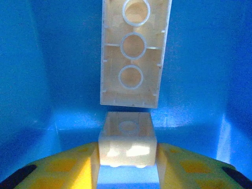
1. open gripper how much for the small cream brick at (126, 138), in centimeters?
approximately 3.2 centimeters
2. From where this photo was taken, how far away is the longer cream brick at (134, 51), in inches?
approximately 3.2 inches
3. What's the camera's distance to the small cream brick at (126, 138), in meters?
approximately 0.086 meters
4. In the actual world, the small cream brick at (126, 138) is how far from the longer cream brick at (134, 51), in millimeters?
approximately 48 millimeters
